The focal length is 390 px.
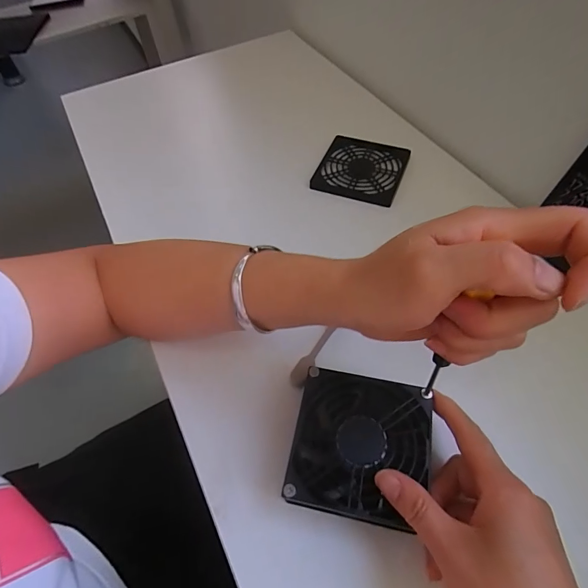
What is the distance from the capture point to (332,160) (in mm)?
471

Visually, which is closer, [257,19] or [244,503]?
[244,503]

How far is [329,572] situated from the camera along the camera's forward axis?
251mm

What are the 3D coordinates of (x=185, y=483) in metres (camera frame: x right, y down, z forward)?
(-0.130, 0.228, 0.468)

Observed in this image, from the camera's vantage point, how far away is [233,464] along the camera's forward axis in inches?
11.49

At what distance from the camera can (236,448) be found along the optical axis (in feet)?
0.979

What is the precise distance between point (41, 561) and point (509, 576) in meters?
0.259

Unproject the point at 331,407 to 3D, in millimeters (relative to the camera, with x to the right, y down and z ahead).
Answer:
(28, 83, 282)

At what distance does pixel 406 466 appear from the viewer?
0.831ft

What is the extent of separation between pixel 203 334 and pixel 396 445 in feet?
0.527

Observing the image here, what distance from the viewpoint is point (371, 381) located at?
29.0 cm

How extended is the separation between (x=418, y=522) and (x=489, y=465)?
0.053 m

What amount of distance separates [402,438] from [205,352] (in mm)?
175

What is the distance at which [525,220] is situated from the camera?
0.171 metres

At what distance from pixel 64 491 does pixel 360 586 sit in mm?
367

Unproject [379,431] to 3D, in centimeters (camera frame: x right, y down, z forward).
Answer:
(5.9, 9.6, 27.0)

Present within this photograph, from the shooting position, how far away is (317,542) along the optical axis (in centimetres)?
26.0

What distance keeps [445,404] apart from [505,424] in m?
0.074

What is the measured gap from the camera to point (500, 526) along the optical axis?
202 millimetres

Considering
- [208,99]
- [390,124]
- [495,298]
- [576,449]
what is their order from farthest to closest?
1. [390,124]
2. [208,99]
3. [576,449]
4. [495,298]

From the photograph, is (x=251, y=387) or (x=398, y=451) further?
(x=251, y=387)

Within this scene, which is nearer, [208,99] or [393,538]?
[393,538]

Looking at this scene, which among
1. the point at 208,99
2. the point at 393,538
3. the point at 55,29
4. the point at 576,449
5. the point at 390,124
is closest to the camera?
the point at 393,538
